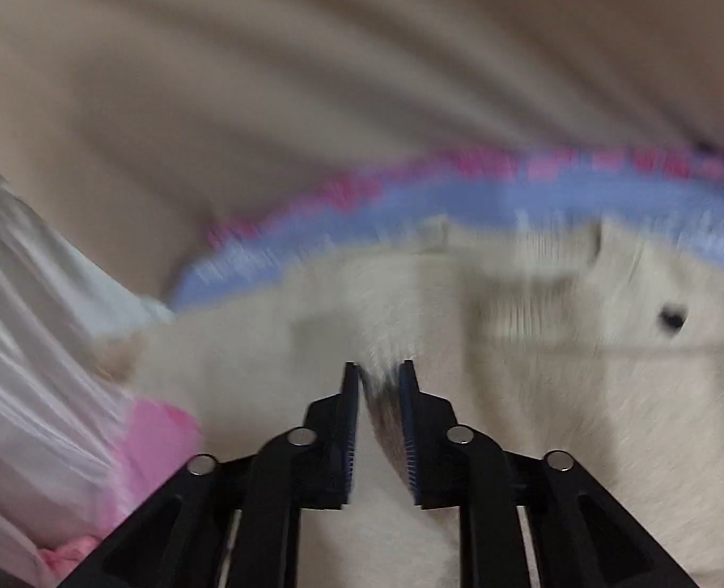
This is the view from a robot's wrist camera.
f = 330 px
distance camera the point at column 645, row 343
Tell me briefly.
Answer: The depth is 168 mm.
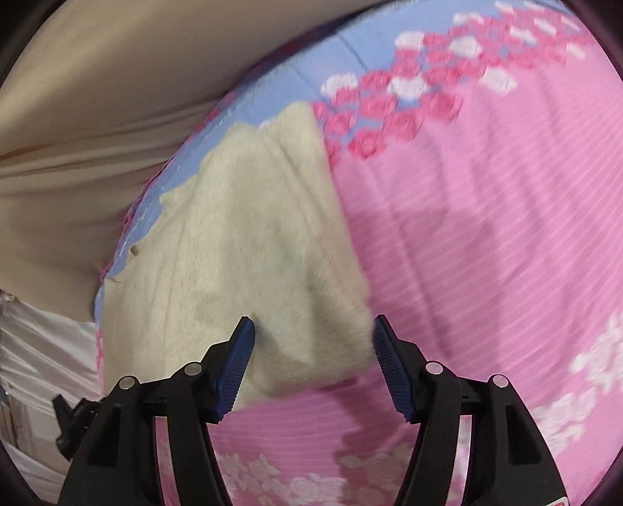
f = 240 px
distance camera the point at column 312, row 167
Tell me briefly.
Answer: The depth is 151 mm.
